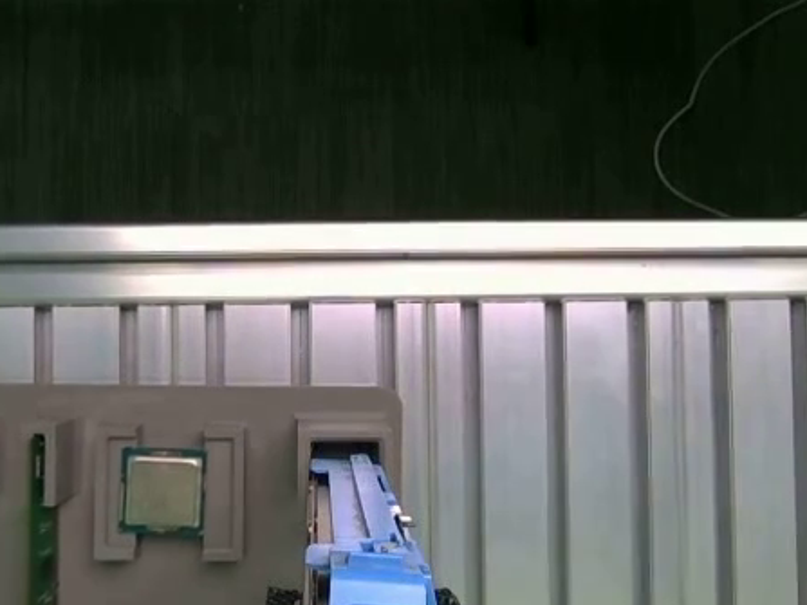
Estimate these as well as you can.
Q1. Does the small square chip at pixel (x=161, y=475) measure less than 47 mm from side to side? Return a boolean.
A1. True

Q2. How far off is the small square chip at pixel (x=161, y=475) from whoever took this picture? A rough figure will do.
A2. 308 mm

